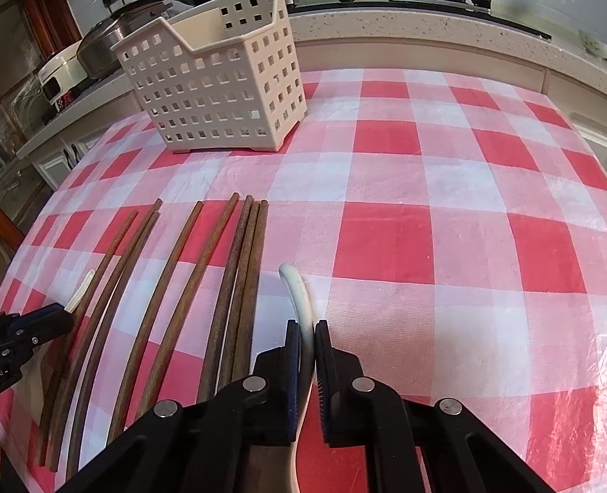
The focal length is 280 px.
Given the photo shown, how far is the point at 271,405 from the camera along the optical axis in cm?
7.0

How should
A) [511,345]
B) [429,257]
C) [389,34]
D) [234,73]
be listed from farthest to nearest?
[389,34]
[234,73]
[429,257]
[511,345]

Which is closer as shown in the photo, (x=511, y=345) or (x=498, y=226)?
(x=511, y=345)

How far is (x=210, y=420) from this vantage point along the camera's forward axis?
58 millimetres

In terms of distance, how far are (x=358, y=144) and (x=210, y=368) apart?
0.651 ft

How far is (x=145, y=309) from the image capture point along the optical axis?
0.162m

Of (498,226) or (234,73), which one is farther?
(234,73)

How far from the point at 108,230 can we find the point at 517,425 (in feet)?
1.119

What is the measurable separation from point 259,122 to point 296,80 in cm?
6.8

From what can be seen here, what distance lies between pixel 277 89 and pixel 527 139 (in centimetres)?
24.5

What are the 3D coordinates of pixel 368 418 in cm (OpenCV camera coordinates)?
(1.8, 4.6, 6.4)

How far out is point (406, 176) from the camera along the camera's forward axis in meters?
0.189

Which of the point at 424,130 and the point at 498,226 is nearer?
the point at 498,226

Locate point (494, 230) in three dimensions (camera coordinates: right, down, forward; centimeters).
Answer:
(12.0, -1.2, 14.8)

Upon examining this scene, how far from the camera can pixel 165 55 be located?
173mm

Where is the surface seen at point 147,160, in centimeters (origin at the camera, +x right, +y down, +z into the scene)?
(-19.1, -10.9, 29.6)

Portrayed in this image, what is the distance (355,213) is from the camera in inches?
6.94

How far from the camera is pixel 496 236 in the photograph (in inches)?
5.71

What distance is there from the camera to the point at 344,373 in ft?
0.271

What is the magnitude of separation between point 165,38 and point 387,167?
20.5 centimetres

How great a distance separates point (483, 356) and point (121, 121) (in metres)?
0.680

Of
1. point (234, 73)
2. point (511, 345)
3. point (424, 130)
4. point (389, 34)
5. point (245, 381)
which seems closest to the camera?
point (245, 381)

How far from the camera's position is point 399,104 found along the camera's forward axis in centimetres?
25.8
